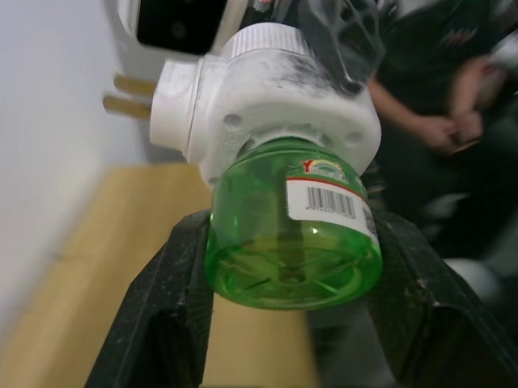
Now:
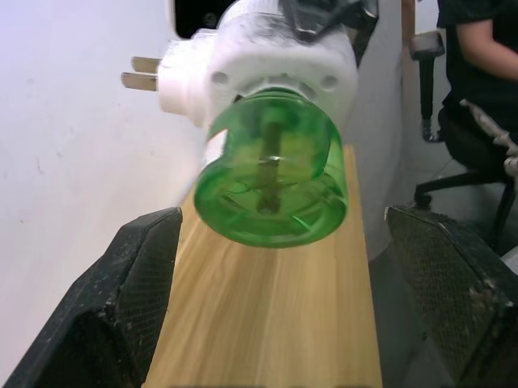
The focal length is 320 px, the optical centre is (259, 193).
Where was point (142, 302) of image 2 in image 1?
on the gripper
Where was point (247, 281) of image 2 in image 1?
hidden
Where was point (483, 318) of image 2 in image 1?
on the gripper
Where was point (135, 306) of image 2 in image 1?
on the gripper
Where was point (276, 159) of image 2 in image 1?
moved
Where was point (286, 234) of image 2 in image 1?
moved
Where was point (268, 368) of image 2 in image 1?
out of view
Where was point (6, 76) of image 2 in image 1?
out of view
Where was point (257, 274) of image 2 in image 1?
hidden
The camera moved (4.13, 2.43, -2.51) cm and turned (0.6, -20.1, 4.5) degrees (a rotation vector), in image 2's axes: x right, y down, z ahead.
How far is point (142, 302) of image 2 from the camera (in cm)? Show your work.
Match in image 1: it moves with the camera, so can't triangulate
Depth by eye ≈ 6.9 cm
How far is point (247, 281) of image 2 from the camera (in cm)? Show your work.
Match in image 1: hidden, so can't triangulate
Depth by eye ≈ 34.5 cm
